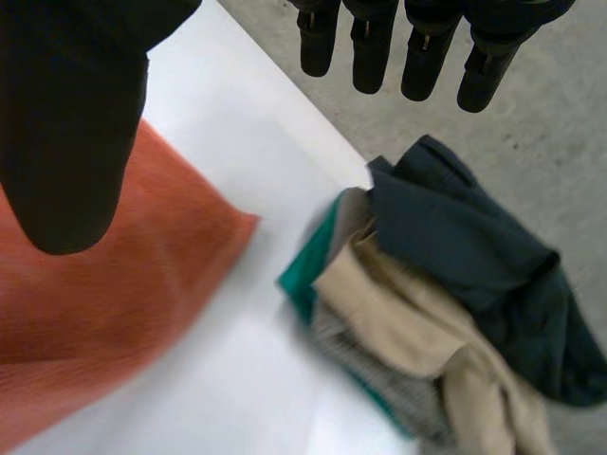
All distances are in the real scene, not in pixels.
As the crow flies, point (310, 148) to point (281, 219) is 19 cm.
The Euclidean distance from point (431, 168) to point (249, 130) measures 25 cm.
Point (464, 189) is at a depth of 27 cm.
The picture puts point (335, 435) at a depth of 29 cm.
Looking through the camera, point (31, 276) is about 20 cm away.
